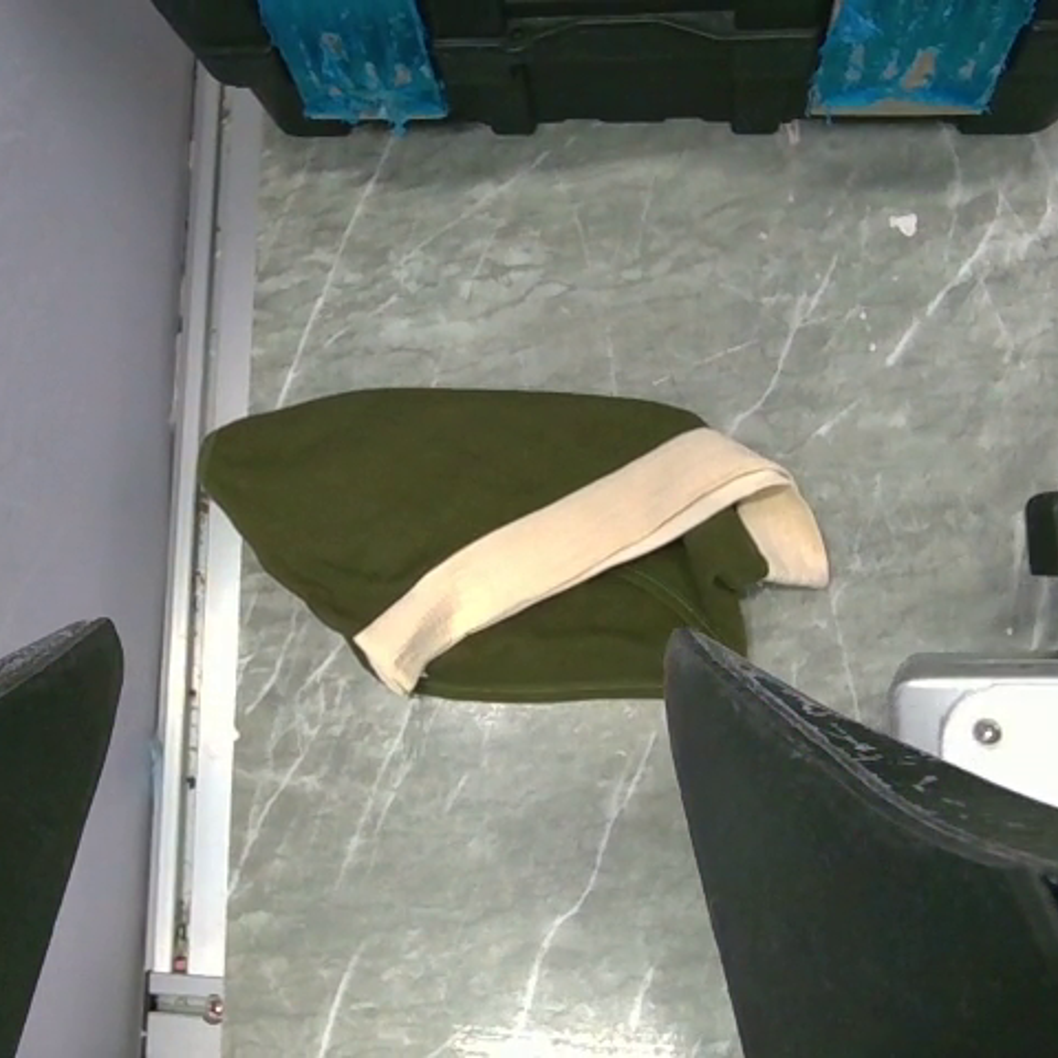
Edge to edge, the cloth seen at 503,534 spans 14.3 cm.
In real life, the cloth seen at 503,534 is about 25.6 cm long.
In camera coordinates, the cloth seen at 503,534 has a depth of 43.4 cm.
